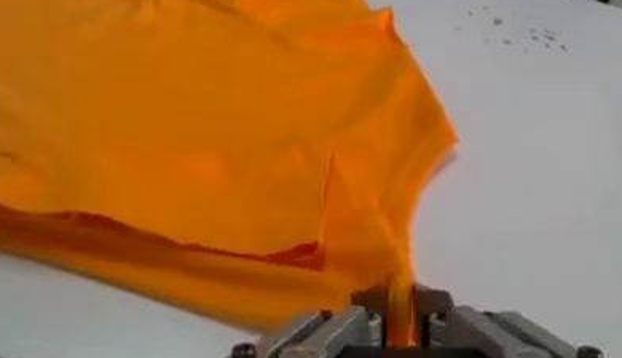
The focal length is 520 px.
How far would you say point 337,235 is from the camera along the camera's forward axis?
267 millimetres

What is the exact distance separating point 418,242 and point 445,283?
2.9 cm

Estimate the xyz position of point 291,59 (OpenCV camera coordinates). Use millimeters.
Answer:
(-14, -89, 396)

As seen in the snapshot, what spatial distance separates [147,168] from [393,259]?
0.468 feet

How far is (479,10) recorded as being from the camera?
20.64 inches

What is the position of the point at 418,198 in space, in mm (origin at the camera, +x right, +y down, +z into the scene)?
(64, 12, 302)

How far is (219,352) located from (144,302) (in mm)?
42

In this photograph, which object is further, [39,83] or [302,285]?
[39,83]

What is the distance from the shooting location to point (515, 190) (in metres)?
0.322

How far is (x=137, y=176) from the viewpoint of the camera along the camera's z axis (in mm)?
293

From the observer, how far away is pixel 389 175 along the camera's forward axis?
1.021ft

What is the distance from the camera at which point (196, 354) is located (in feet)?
0.732

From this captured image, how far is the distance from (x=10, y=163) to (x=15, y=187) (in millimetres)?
17

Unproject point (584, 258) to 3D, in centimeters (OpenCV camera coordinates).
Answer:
(15.8, 4.6, 28.5)

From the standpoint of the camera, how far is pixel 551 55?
1.551 ft

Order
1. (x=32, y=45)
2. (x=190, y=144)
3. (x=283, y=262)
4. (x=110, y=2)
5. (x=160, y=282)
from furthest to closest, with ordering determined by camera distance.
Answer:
(x=110, y=2) → (x=32, y=45) → (x=190, y=144) → (x=283, y=262) → (x=160, y=282)

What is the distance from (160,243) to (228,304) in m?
0.044

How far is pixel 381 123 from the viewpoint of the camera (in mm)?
343

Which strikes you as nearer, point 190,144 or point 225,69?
point 190,144

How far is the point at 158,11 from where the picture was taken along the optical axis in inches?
16.62

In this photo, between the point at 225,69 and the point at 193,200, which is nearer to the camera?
the point at 193,200

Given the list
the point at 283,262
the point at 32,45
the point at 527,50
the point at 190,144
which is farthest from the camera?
the point at 527,50

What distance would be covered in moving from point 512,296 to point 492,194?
7.7 centimetres
